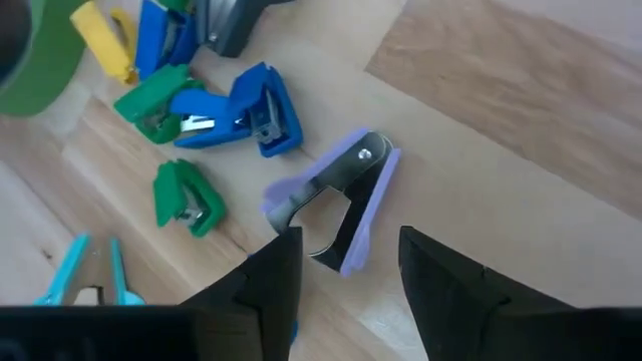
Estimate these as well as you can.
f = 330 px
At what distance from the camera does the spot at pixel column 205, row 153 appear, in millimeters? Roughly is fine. 165
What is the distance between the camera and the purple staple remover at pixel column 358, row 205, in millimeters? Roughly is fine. 127
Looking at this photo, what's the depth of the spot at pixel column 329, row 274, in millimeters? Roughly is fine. 139
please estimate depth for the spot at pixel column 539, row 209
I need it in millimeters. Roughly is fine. 115
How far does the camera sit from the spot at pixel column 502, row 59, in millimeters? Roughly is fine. 122
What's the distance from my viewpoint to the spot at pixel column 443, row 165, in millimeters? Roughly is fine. 127
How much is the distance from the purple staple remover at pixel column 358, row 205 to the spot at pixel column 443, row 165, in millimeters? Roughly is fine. 37
